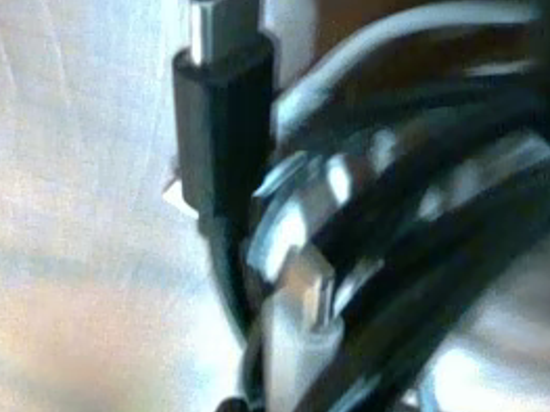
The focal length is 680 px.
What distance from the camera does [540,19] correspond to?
0.09m

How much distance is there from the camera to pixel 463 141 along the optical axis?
10.2 cm

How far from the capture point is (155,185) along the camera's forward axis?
4.80 inches

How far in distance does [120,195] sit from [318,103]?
4.2 centimetres

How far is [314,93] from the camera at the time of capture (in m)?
0.10

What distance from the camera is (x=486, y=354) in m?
0.14

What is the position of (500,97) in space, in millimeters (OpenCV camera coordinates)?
(33, -16, 98)

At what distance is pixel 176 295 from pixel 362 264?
51mm

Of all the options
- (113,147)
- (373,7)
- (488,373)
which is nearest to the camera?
(373,7)

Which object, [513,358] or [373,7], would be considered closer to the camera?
[373,7]

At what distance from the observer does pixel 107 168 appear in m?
0.12

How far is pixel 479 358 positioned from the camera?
138 mm

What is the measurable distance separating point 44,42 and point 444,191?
6.7cm

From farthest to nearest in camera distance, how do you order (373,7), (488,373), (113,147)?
(488,373) > (113,147) > (373,7)

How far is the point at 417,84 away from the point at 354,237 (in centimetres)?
2.5

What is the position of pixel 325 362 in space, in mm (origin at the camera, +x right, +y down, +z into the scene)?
(7, 20, 89)

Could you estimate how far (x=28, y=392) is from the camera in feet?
0.58

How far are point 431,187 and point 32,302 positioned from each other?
0.09 meters

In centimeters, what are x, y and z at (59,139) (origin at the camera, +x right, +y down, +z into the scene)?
(-3.7, -1.2, 11.9)

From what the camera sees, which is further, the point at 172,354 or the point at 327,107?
the point at 172,354

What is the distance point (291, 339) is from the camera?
0.09 m

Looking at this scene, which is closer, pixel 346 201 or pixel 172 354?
pixel 346 201
